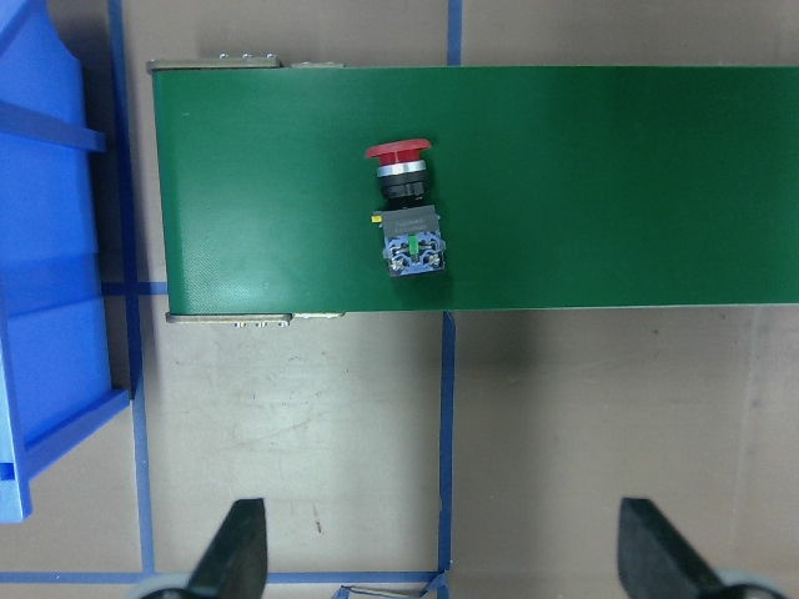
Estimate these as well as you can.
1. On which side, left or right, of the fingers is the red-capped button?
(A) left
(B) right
A
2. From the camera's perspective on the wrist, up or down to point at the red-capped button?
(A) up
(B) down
A
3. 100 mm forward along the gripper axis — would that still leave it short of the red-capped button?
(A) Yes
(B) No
A
